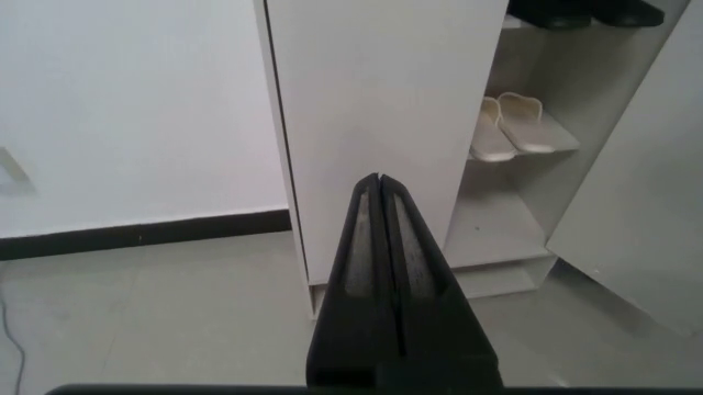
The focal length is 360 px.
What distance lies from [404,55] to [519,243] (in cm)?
55.7

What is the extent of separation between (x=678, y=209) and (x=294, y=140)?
58.1 centimetres

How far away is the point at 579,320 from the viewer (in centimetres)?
84.0

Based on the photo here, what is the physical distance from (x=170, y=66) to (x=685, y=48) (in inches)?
31.35

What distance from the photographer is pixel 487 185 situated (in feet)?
2.983

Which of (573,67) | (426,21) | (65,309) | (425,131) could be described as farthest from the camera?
(65,309)

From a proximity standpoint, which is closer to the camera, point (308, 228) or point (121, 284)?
point (308, 228)

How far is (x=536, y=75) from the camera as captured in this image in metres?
0.768

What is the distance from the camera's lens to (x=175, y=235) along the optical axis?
3.111 ft

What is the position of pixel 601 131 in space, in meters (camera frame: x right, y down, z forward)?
(0.431, -0.121, 0.613)

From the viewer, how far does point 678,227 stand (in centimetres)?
55.4

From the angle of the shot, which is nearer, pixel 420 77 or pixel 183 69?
pixel 420 77

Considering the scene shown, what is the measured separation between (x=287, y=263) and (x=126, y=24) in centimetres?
60.0

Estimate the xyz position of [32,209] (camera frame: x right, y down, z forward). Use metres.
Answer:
(-0.748, 0.018, 0.843)

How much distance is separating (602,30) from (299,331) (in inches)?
31.77

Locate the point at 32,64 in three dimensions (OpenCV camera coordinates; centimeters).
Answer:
(-56.2, -24.4, 63.6)

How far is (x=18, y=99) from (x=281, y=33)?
63.6cm

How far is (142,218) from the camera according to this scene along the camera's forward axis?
0.909 m

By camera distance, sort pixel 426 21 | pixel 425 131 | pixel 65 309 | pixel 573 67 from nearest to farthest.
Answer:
pixel 426 21 → pixel 425 131 → pixel 573 67 → pixel 65 309

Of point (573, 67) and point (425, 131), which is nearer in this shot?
point (425, 131)

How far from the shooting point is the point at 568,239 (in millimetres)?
718

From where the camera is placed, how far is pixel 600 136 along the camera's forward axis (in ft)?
2.024

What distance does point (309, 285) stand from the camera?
2.254ft
